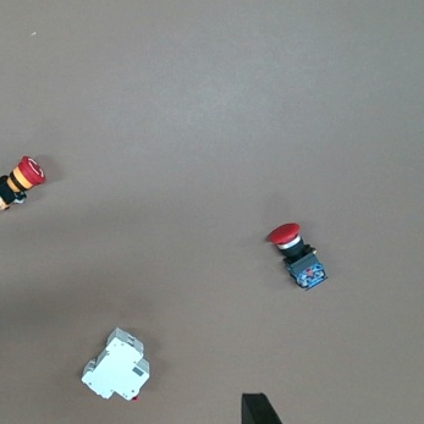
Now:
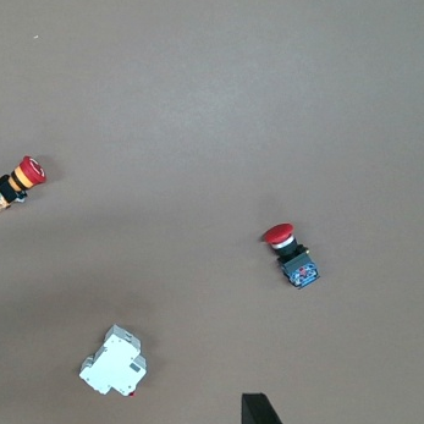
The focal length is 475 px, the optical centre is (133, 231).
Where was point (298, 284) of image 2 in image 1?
[305, 285]
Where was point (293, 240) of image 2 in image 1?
[300, 240]
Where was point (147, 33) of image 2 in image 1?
[147, 28]
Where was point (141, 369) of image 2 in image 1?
[144, 373]
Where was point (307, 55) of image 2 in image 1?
[313, 49]
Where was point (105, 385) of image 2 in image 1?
[108, 389]
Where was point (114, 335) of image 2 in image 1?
[116, 338]
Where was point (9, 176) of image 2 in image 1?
[7, 177]
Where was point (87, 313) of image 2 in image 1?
[89, 316]
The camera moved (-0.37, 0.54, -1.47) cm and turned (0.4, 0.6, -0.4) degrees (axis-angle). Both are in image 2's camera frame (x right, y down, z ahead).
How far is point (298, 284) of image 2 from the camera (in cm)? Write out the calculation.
In image 1: (305, 285)
Lens distortion: small
Without the rotation = (305, 285) rotated by (-0.4, -0.6, 0.4) degrees = (299, 289)
Shift in y = 289 - 284 = 5 px, too small to triangulate
Estimated depth ≈ 58.9 cm
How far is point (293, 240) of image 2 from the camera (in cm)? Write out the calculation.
In image 1: (300, 240)
Lens distortion: small
Without the rotation = (300, 240) rotated by (-0.4, -0.6, 0.4) degrees = (294, 244)
Shift in y = 244 - 240 = 4 px, too small to triangulate
Estimated depth ≈ 57.6 cm
